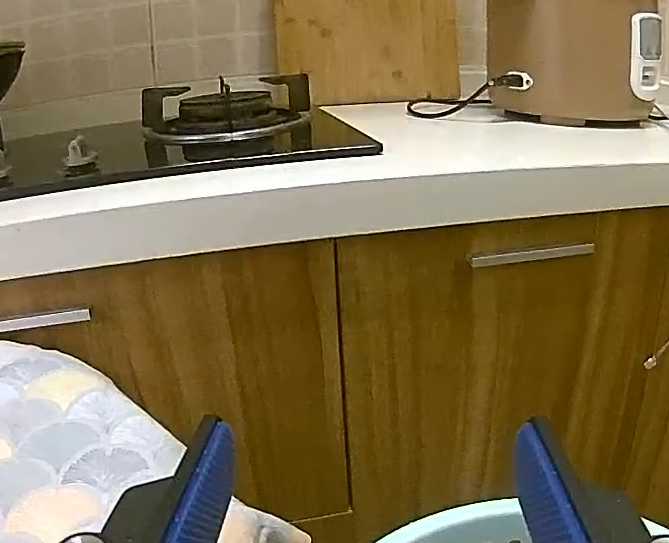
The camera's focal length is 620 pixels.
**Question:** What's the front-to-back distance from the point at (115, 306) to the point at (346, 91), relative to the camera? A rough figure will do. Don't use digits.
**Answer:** Forty-seven centimetres.

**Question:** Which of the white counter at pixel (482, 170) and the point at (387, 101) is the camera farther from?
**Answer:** The point at (387, 101).

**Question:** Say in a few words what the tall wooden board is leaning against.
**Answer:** The tiled wall

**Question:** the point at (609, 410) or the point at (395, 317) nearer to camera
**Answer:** The point at (395, 317).

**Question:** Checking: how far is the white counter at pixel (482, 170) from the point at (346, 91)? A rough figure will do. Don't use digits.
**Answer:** Fifty-two centimetres.

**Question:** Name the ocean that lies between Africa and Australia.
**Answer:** The Indian Ocean lies between Africa and Australia.

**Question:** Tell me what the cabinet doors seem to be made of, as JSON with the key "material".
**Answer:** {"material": "wood"}

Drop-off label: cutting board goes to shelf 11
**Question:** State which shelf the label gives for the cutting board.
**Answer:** The label says the cutting board goes to shelf 11.

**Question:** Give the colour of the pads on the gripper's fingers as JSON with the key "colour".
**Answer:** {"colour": "blue"}

